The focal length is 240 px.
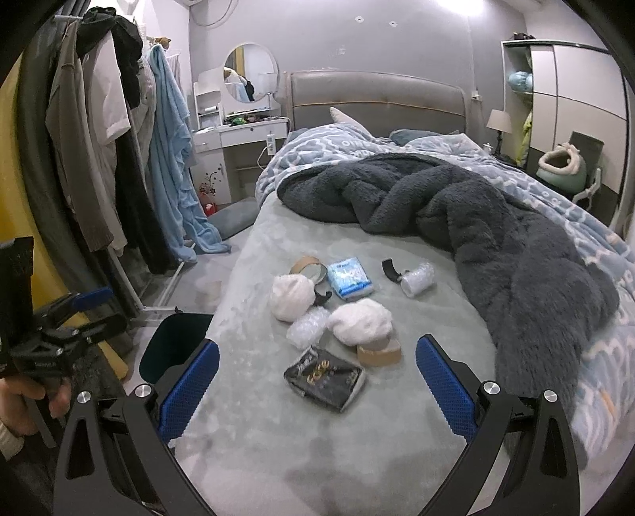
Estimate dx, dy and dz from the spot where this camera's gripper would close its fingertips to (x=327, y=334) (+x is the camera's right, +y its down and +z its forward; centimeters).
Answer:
(1.2, 4.9, 17.1)

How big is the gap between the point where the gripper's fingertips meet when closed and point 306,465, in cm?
14.8

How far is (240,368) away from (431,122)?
81.97 inches

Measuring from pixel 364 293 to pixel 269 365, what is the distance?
171mm

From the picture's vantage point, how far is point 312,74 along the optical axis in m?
1.420

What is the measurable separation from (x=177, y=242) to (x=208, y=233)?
25.0 centimetres

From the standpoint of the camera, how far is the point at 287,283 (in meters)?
0.312

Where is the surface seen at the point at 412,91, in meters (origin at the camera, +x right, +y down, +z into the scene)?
(0.756, -1.390, 1.443)

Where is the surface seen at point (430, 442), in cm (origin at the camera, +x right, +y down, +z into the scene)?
(10.9, 16.8, 17.0)

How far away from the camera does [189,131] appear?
3.064 ft

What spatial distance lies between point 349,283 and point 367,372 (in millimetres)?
142

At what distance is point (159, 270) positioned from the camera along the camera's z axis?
2.298 ft

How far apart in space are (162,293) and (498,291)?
1.301 metres

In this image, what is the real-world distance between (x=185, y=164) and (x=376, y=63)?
1.645 meters

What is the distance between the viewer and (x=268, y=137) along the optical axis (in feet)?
4.861

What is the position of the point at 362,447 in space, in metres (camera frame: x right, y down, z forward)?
(0.042, 0.167, 0.179)

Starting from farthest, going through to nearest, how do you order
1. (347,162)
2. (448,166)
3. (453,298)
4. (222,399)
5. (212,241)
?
(212,241) > (347,162) > (448,166) > (453,298) > (222,399)

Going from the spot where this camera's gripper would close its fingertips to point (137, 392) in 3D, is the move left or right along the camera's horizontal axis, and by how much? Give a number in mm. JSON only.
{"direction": "left", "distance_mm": 63}

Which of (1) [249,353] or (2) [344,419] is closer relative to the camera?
(2) [344,419]

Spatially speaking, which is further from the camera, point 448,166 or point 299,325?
point 448,166

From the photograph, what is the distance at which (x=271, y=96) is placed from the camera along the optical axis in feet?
4.999

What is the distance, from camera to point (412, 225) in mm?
484

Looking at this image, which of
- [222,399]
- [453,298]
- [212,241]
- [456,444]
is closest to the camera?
[456,444]

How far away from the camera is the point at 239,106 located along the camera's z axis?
156.1cm

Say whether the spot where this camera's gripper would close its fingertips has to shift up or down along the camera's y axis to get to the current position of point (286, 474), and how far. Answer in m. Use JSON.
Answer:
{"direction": "down", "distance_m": 0.149}

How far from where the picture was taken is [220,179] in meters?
1.642
